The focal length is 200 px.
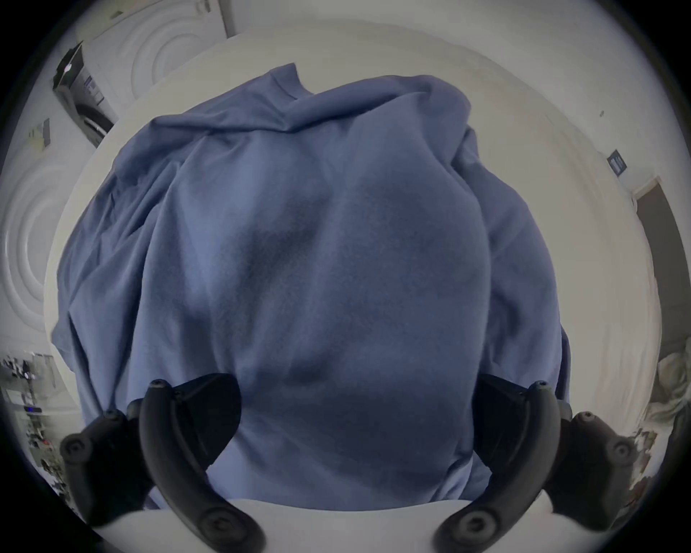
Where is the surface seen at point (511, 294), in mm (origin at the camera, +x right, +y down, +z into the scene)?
(81, 8, 79)

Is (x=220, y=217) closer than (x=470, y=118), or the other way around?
(x=220, y=217)

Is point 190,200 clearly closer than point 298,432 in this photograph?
No

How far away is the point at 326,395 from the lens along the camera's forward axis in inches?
2.94

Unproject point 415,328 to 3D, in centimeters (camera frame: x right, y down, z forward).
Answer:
(2.6, 1.9, 7.2)

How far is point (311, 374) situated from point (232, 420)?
0.146ft

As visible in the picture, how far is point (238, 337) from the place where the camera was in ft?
0.272

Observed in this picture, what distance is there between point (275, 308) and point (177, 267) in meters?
0.070

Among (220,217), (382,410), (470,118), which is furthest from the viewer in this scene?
(470,118)

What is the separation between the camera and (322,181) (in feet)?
0.301

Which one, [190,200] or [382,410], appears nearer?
[382,410]

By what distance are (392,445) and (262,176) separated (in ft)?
0.456

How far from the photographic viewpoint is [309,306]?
8.2 cm

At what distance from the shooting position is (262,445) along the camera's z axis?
0.070 m

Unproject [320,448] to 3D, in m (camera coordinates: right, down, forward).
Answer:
(-0.011, 0.073, 0.067)

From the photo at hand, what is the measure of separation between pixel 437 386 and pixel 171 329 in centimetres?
14.0

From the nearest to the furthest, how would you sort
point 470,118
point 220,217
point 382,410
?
point 382,410 < point 220,217 < point 470,118

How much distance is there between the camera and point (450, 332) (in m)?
0.070

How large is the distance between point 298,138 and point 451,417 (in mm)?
159

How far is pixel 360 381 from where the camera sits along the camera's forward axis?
7.3 cm

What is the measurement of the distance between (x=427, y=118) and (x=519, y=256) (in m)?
0.087

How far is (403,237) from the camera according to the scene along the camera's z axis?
0.077 metres

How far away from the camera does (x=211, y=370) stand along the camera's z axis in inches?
3.24
